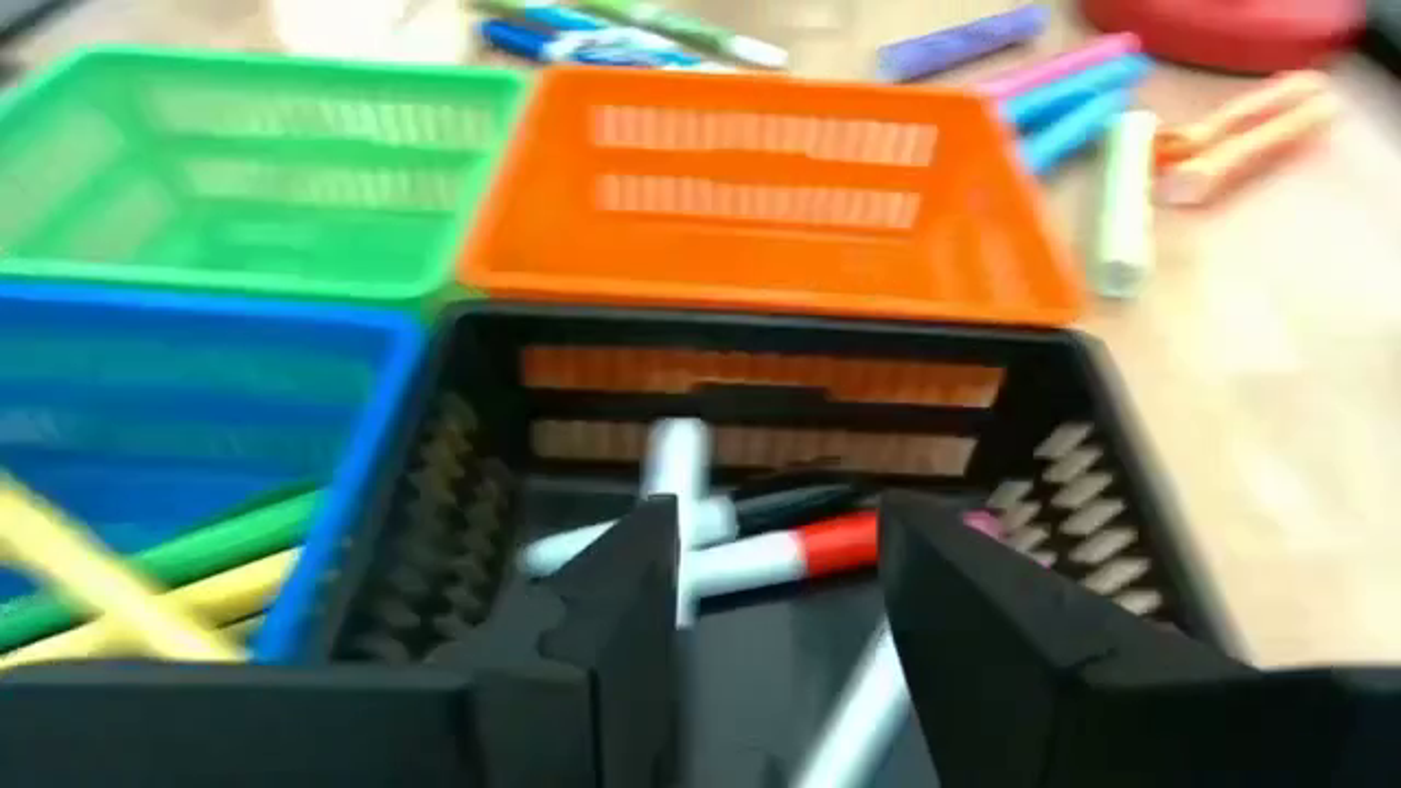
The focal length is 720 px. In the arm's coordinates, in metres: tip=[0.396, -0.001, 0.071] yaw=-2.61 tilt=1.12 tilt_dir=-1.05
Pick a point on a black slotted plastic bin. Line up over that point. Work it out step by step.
Black slotted plastic bin: pixel (975, 414)
Where the gripper would land: (743, 701)
Gap right in the image: about 0.058 m
Gap up in the image: about 0.060 m
Image right, in the arm's axes = (cos(yaw), sin(yaw)) = (cos(-2.61), sin(-2.61)) = (-0.862, -0.507)
Image up, in the arm's axes = (-sin(yaw), cos(yaw)) = (0.507, -0.862)
Move = gap right * image right + gap up * image up = 0.058 * (-0.862, -0.507) + 0.060 * (0.507, -0.862) = (-0.020, -0.081) m
Target = tip + move = (0.396, -0.001) + (-0.020, -0.081) = (0.376, -0.082) m
Length of the move = sqrt((-0.020)^2 + (-0.081)^2) = 0.083 m
Lined up before moving (within 0.02 m)? 0.083 >= 0.02, so no
